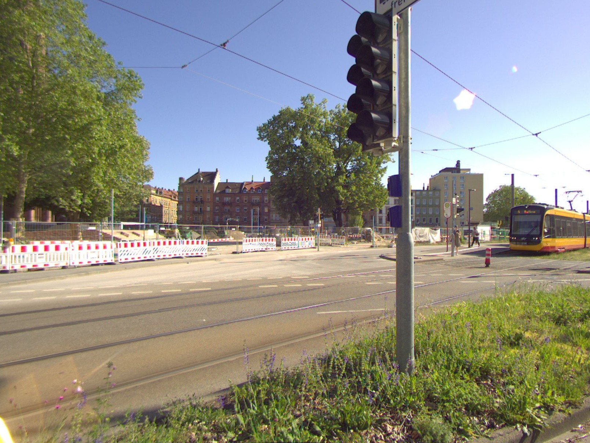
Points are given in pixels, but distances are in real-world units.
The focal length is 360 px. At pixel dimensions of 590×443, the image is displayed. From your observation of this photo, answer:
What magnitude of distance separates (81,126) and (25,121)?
23.9ft

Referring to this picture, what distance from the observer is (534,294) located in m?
6.86

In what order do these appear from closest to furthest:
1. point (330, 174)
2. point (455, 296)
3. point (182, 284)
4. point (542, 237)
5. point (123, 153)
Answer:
point (455, 296) → point (182, 284) → point (542, 237) → point (123, 153) → point (330, 174)

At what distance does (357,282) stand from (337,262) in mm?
6414

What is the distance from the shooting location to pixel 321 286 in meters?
9.47

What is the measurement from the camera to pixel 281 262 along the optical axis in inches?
666

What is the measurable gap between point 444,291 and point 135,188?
144 ft

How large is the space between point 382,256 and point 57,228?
54686 millimetres

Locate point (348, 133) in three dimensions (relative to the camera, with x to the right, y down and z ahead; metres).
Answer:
(0.52, -0.81, 3.51)

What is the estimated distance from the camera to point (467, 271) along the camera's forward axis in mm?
13098

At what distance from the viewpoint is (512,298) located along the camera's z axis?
6234mm

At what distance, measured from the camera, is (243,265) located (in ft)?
50.4

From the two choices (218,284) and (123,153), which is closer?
(218,284)

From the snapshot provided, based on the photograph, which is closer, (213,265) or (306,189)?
(213,265)

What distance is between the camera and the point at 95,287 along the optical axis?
950cm

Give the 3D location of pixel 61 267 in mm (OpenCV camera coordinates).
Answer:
(-9243, 1756, 14433)

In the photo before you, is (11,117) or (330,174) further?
(330,174)

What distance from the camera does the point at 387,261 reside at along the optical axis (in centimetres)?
1712

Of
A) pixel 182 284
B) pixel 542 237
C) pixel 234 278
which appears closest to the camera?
pixel 182 284

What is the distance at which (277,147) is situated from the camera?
173 ft

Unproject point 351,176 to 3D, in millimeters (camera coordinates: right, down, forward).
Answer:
(7867, -5973, 50547)

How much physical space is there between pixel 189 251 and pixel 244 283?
45.9 feet

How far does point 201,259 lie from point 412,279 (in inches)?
493
